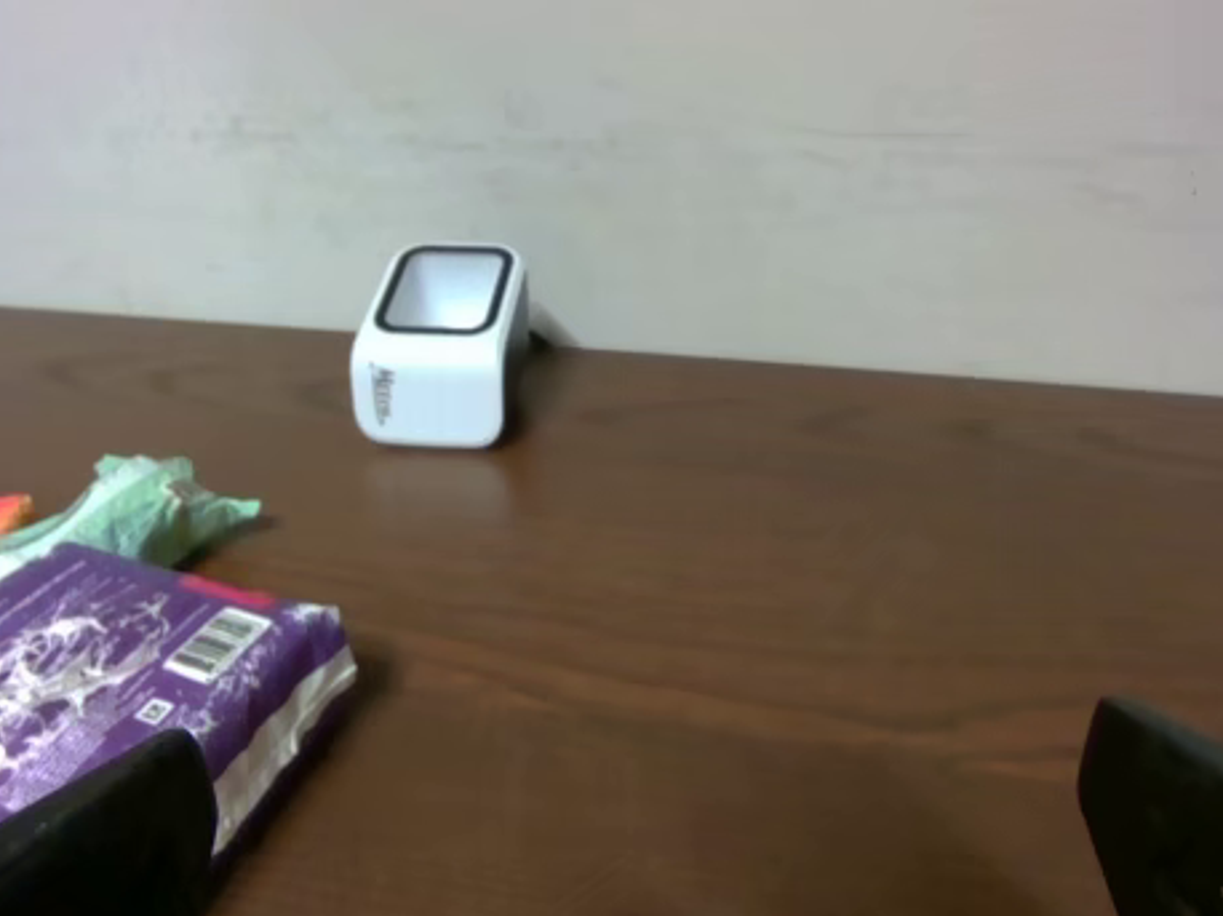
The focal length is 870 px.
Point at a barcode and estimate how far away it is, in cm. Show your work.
Position in the image: (225, 636)
Edges: (184, 676), (248, 615)
Size in the image = sqrt((248 - 184)**2 + (676 - 615)**2) = 88 px
Physical size ~ 2.7 cm
Depth = focal length * physical size / size in the image = 870 * 2.7 / 88 = 26.7 cm
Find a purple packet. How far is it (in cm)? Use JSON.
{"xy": [108, 650], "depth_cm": 26.6}
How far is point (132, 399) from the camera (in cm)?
56.0
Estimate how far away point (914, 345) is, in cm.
57.7
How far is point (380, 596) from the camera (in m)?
0.387
